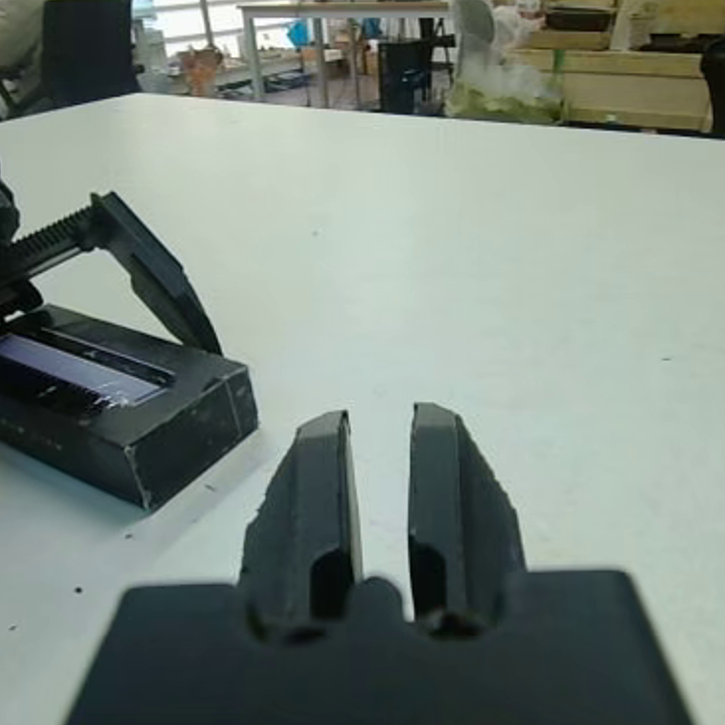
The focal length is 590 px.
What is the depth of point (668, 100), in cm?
210.5
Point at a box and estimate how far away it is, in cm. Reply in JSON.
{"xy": [125, 409], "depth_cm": 19.0}
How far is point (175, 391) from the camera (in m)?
0.198
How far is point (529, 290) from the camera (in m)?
0.307
